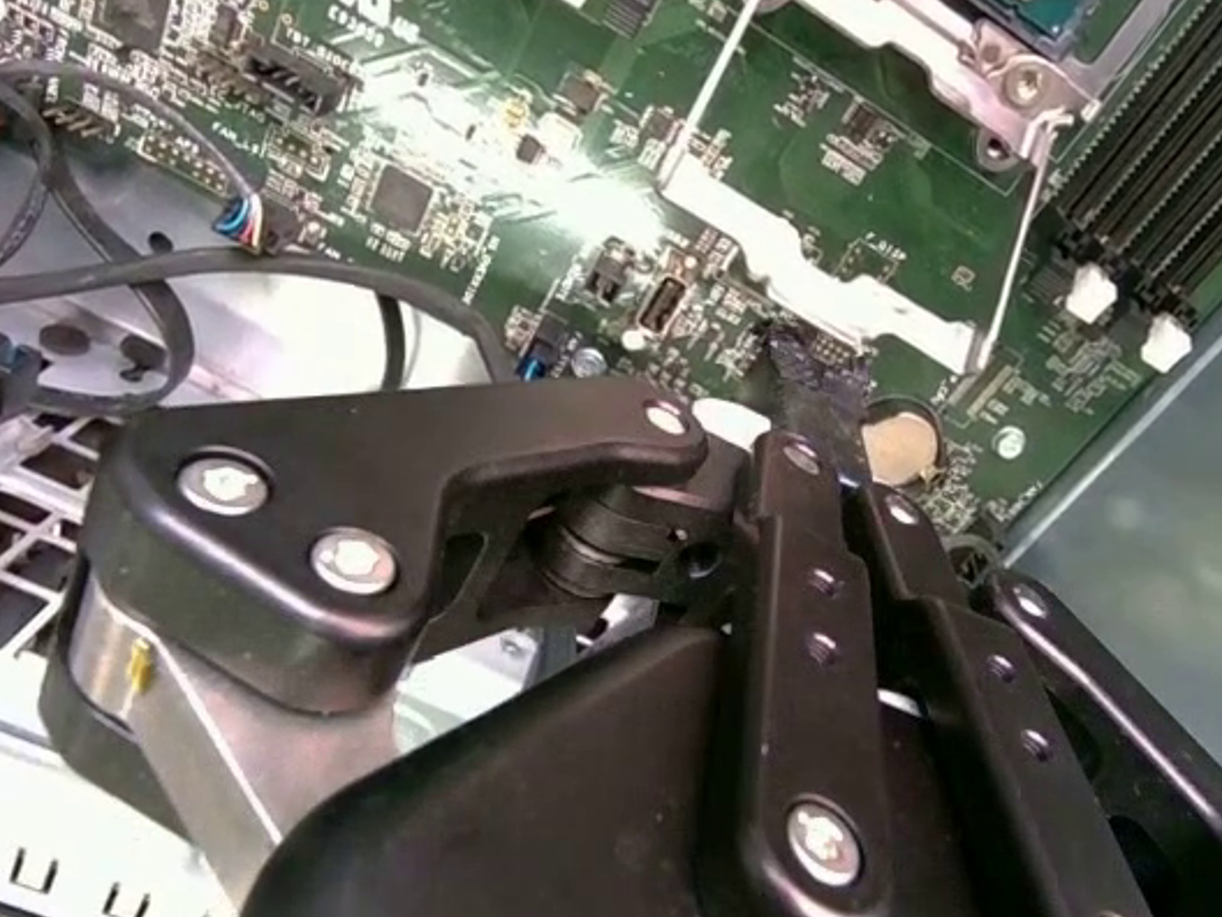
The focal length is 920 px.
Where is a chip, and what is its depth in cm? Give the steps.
Position in the image: (135, 8)
Edges: (102, 1), (168, 21)
Span in the image = √((168 - 102)² + (21 - 1)²) = 69 px
Real span ≈ 1.3 cm
Depth = focal length · real span / span in the image = 920 · 1.3 / 69 = 17.3 cm
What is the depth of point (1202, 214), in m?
0.19
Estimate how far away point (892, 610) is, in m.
0.11
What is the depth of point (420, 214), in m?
0.20
